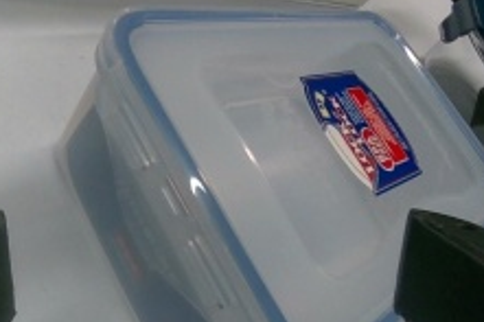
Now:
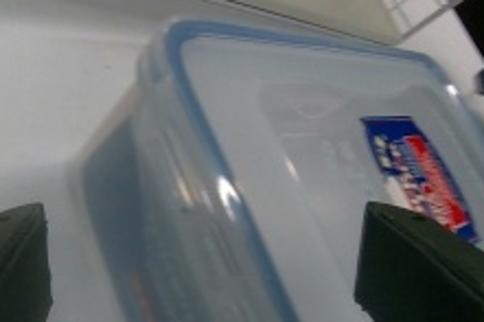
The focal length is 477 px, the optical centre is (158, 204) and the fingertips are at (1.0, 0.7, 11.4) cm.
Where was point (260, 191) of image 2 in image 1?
[205, 147]
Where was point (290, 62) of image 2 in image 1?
[232, 36]
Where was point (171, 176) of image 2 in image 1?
[130, 142]
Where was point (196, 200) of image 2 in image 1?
[151, 159]
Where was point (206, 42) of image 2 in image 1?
[153, 28]
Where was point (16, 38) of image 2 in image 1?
out of view
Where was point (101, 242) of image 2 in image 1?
[88, 209]
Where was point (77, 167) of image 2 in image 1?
[62, 148]
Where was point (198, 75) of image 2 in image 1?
[146, 57]
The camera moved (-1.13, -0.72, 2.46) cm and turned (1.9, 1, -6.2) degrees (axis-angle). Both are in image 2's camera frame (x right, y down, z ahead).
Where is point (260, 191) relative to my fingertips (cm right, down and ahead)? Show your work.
Same point in image 1: (205, 147)
Lens distortion: small
Corrected for the turn = (205, 147) rotated by (-1.9, -1, 6.2) degrees = (201, 168)
Shift in x = 201 - 260 = -59 px
Pixels from centre = 201 - 158 = 43 px
Depth = (focal length · move right - pixels from centre · move ahead) / shift = (477 · (-1.13) - 43 · 2.46) / (-59) = (-539.01 - 105.78) / (-59) = -644.79 / (-59) = 10.9 cm
Right of the camera = (x - centre x) · depth / focal length = (260 - 158) · 10.9 / 477 = 2.3 cm
Down from the camera = (y - centre y) · depth / focal length = (191 - 204) · 10.9 / 477 = -0.3 cm
From the fingertips = (right, down, depth) - fingertips = (2.3, -0.3, 10.9) - (1.0, 0.7, 11.4) = (1.3, -1.0, -0.5) cm
Between the fingers? maybe
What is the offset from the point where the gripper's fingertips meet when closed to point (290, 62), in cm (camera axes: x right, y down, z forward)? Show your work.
Same point in image 1: (232, 36)
Lens distortion: small
Corrected for the turn = (232, 36) rotated by (-1.9, -1, 6.2) degrees = (239, 62)
Shift in x = 239 - 290 = -51 px
Pixels from centre = 239 - 158 = 81 px
Depth = (focal length · move right - pixels from centre · move ahead) / shift = (477 · (-1.13) - 81 · 2.46) / (-51) = (-539.01 - 199.26) / (-51) = -738.27 / (-51) = 14.5 cm
Right of the camera = (x - centre x) · depth / focal length = (290 - 158) · 14.5 / 477 = 4.0 cm
Down from the camera = (y - centre y) · depth / focal length = (62 - 204) · 14.5 / 477 = -4.3 cm
From the fingertips = (right, down, depth) - fingertips = (4.0, -4.3, 14.5) - (1.0, 0.7, 11.4) = (3.0, -5.0, 3.1) cm
Between the fingers? no
